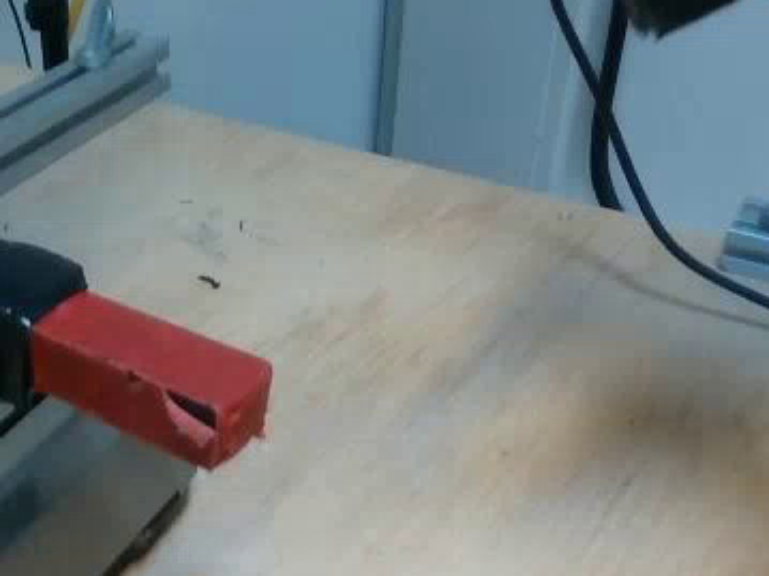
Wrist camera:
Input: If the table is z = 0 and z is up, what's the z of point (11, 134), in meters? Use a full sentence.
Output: Point (11, 134) is 0.024 metres above the table.
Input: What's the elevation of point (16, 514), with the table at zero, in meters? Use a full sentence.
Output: Measured up from the table, point (16, 514) is at 0.051 metres.
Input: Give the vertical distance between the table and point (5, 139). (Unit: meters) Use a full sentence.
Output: Point (5, 139) is 0.024 metres above the table.
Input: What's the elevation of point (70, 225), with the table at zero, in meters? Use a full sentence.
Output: Relative to the table, the height of point (70, 225) is 0.000 metres.
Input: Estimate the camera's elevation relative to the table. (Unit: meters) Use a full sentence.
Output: The lens's height over the table is 0.291 metres.
